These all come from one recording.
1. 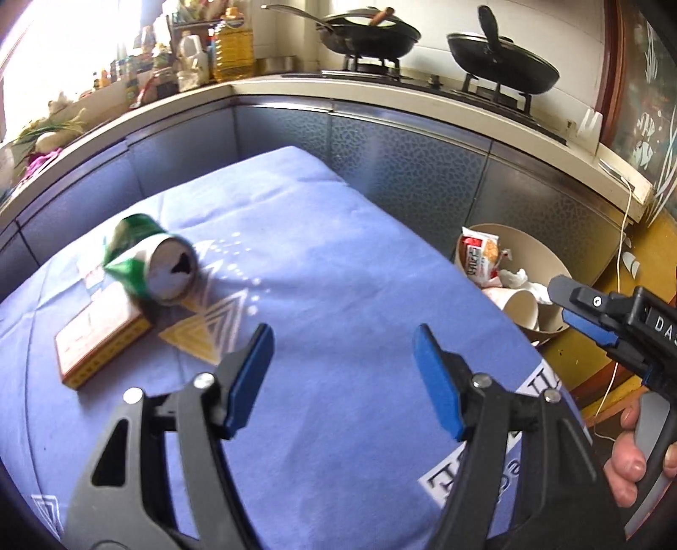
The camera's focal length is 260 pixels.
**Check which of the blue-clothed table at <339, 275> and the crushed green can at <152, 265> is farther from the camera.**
The blue-clothed table.

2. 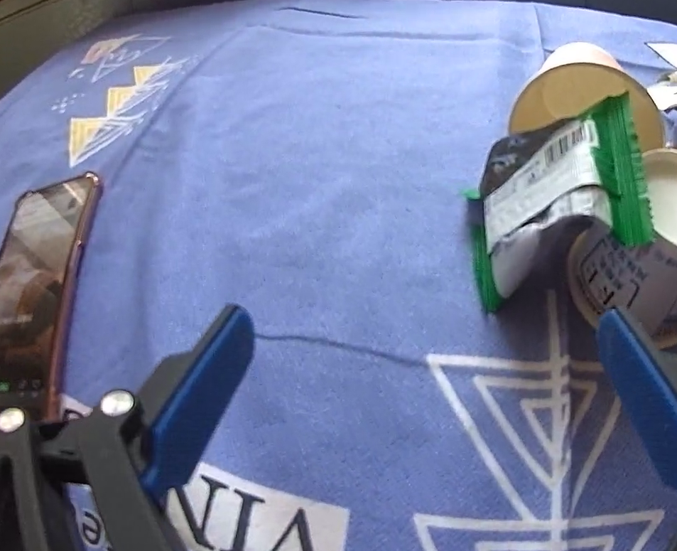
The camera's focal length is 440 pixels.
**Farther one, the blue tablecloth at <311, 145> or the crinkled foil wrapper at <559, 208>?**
It would be the blue tablecloth.

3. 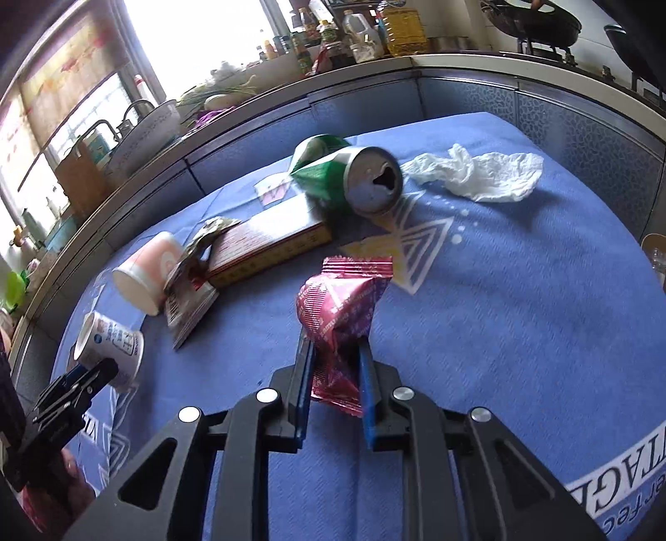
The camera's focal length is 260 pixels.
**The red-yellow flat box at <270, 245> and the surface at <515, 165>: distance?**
Close to 0.226 m.

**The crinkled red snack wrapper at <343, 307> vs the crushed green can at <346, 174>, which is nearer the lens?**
the crinkled red snack wrapper

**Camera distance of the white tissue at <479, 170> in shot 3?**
Close to 0.183 m.

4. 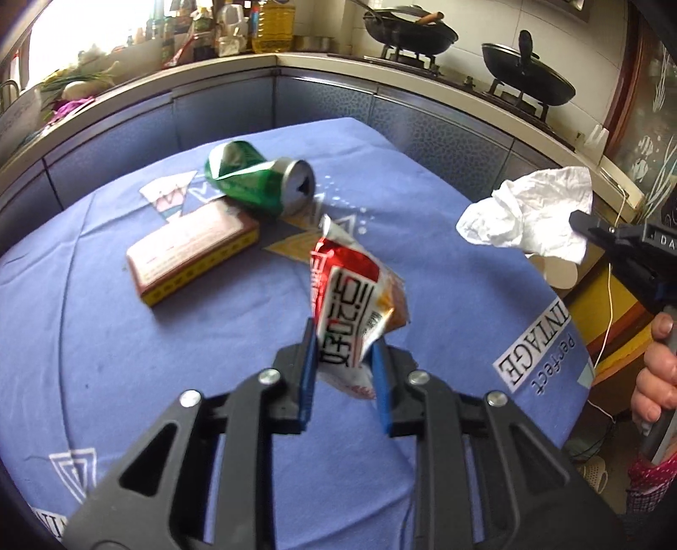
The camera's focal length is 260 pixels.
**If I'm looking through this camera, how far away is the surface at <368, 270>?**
That's 0.100 m.

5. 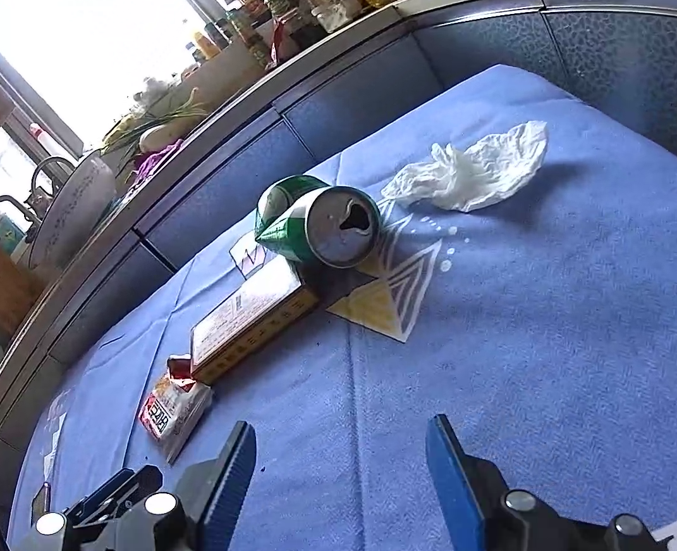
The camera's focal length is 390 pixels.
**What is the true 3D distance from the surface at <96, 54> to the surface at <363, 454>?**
Best guess: 1.516 m.

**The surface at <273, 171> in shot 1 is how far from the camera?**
Roughly 0.346 m.

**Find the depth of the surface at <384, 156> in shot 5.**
It's roughly 0.382 m from the lens.

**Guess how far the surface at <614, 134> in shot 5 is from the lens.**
It's about 0.209 m away.

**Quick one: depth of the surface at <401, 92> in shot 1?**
Estimated at 0.419 m.

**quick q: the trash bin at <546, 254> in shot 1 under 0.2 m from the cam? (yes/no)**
no

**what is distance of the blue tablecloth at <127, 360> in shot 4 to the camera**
Somewhere near 0.145 m.

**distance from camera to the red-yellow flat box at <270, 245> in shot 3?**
Close to 0.203 m.

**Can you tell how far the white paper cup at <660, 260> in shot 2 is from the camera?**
0.116 m.

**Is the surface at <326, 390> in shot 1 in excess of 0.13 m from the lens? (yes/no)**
yes

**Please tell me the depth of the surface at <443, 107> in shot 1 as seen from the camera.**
That's 0.396 m.

